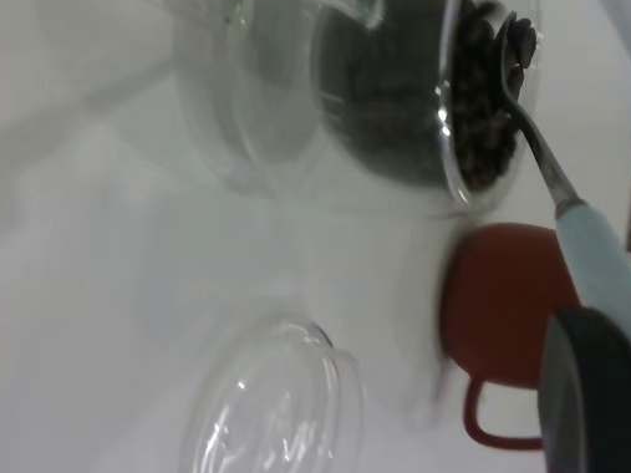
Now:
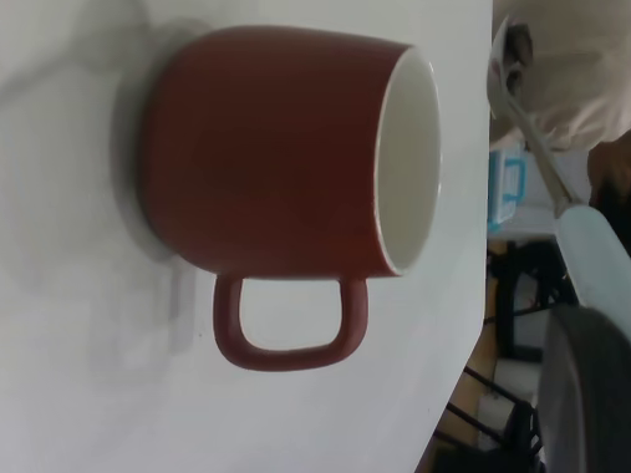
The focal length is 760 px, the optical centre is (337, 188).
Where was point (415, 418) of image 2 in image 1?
out of view
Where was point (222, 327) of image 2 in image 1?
[469, 415]
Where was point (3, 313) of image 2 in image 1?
[381, 352]
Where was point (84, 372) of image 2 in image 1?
[395, 413]
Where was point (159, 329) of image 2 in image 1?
[426, 408]
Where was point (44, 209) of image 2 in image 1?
[406, 301]
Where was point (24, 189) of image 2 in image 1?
[403, 285]
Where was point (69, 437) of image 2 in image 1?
[381, 452]
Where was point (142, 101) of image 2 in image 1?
[450, 256]
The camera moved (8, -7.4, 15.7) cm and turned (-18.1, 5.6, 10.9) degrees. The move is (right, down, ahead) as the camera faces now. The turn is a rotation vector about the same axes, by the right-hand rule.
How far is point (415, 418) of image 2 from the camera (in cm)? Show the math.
In image 1: out of view, so can't triangulate
Estimated depth ≈ 61.8 cm
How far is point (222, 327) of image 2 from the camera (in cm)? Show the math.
In image 1: (469, 415)
Lens distortion: small
Without the rotation = (469, 415) rotated by (18.1, -5.6, -10.9) degrees = (406, 148)
Disparity in x = 406 - 222 = 184 px
Pixels from centre = 406 - 337 = 69 px
Depth = (focal length × move right - pixels from centre × move ahead) / disparity = (760 × 8 - 69 × 15.7) / 184 = (6080 - 1083.3) / 184 = 4996.7 / 184 = 27.2 cm
